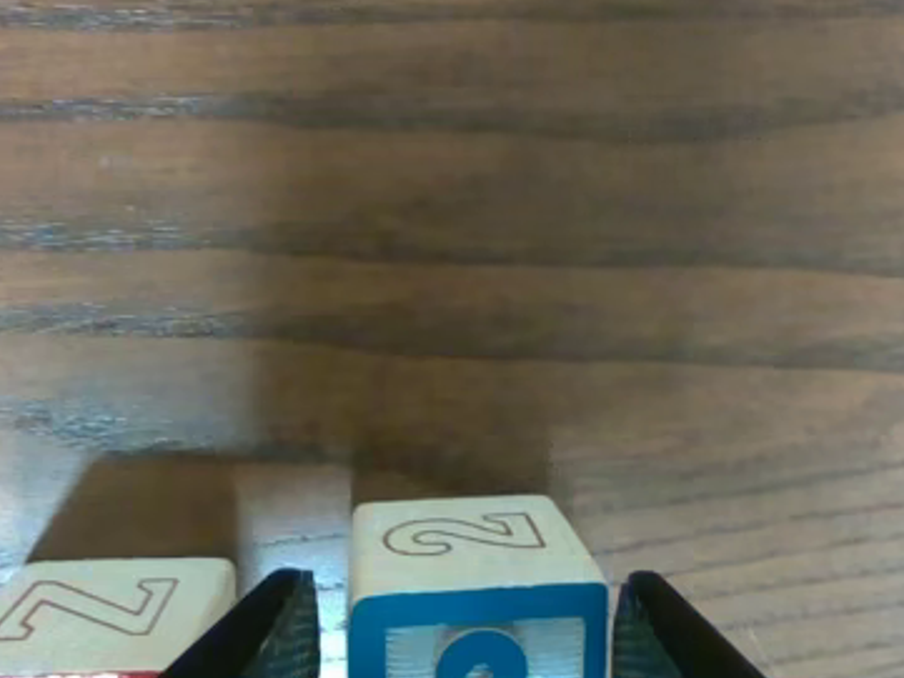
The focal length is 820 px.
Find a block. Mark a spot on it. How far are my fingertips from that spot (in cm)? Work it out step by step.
Where the fingertips would meet: at (451, 614), depth ≈ 9.5 cm
Block: at (479, 591), depth ≈ 8.9 cm
Forward = object depth − fingertip depth = 8.9 − 9.5 = -0.6 cm
Right of the fingertips ≈ 0.3 cm
Down from the fingertips ≈ -0.5 cm
Distance = √(forward² + right² + down²) = √((-0.6)² + 0.3² + (-0.5)²) = 0.8 cm
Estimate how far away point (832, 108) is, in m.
0.12
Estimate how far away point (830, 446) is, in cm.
12.6
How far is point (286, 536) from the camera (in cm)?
11.8
